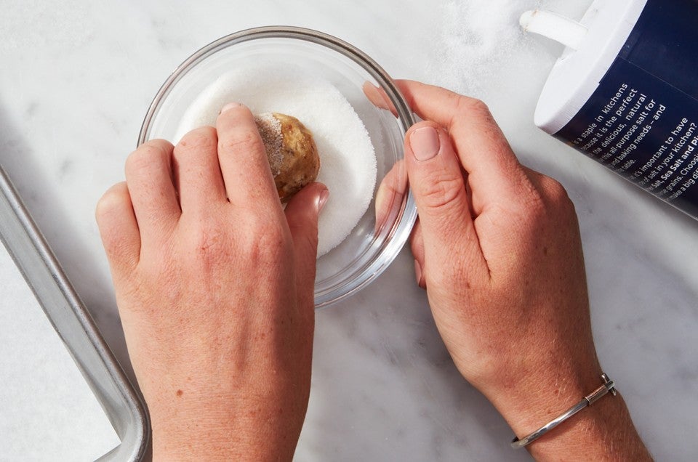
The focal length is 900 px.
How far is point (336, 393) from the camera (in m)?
0.418
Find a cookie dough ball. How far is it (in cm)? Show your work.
Location: (289, 152)
Opposite edges: (275, 112), (301, 188)
Apparent size = √((301 - 275)² + (188 - 112)²) = 80 px
Physical size ≈ 3.3 cm
Depth = focal length · physical size / apparent size = 900 · 3.3 / 80 = 37.1 cm
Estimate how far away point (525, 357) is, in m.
0.380
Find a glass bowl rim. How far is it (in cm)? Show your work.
Location: (373, 71)
Opposite edges: (233, 34), (403, 243)
Apparent size = √((403 - 233)² + (243 - 34)²) = 269 px
Physical size ≈ 11.6 cm
Depth = focal length · physical size / apparent size = 900 · 11.6 / 269 = 38.8 cm
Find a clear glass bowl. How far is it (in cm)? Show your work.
Location: (376, 120)
Opposite edges: (227, 35), (404, 242)
Apparent size = √((404 - 227)² + (242 - 35)²) = 272 px
Physical size ≈ 12.1 cm
Depth = focal length · physical size / apparent size = 900 · 12.1 / 272 = 40.0 cm
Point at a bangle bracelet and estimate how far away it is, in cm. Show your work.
Location: (568, 412)
Opposite edges: (514, 448), (613, 383)
Apparent size = √((613 - 514)² + (448 - 383)²) = 118 px
Physical size ≈ 5.2 cm
Depth = focal length · physical size / apparent size = 900 · 5.2 / 118 = 39.7 cm
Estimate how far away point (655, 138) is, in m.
0.381
